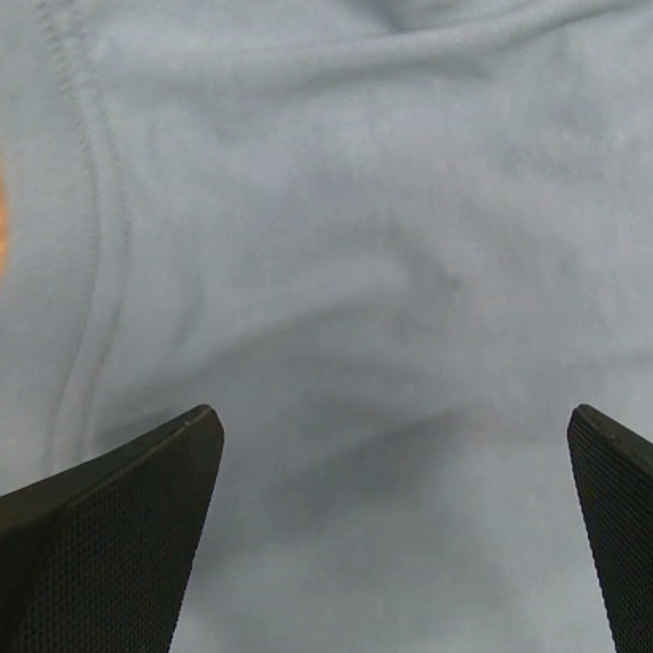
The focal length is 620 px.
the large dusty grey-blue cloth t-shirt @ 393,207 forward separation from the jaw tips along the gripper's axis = 6.6 cm
